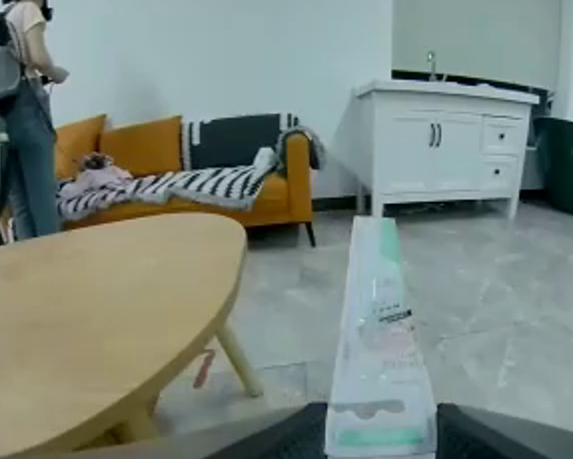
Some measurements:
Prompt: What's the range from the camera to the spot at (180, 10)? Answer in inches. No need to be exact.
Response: Depth: 68 in.

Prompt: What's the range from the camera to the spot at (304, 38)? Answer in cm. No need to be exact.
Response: It's roughly 175 cm from the lens.

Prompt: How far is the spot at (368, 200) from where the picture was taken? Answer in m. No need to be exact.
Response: Looks like 2.04 m.

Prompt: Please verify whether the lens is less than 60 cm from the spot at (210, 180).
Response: no

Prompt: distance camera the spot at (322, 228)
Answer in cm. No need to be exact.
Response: 177 cm.

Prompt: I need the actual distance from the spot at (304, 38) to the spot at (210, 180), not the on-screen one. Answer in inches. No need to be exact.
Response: Estimated: 42 in.

